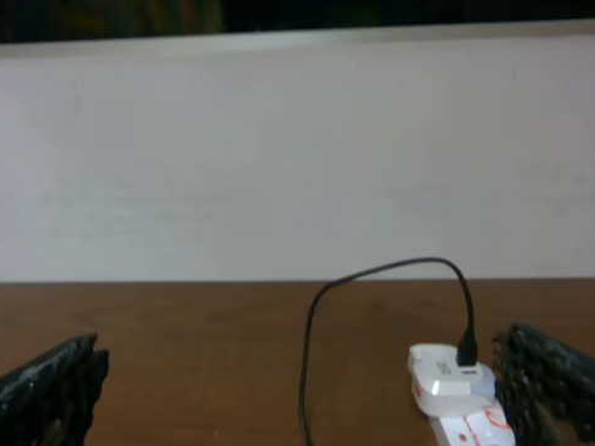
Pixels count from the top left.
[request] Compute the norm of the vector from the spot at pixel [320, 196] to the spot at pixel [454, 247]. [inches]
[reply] 9.1
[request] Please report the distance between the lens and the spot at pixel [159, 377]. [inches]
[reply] 17.9
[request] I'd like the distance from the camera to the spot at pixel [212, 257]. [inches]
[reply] 25.8
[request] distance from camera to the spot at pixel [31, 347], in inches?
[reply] 20.2
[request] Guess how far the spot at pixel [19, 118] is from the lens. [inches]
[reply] 23.2
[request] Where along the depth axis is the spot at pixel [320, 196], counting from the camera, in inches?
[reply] 24.5
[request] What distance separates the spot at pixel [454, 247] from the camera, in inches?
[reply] 25.4
